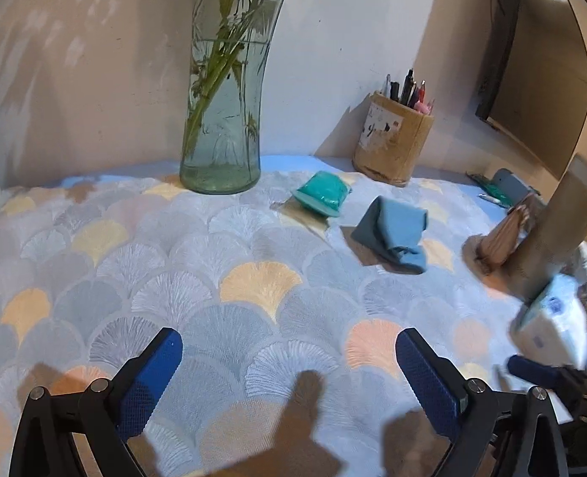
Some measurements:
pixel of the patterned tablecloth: column 247, row 286
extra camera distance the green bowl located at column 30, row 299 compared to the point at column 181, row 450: Not in view.
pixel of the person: No person in view.
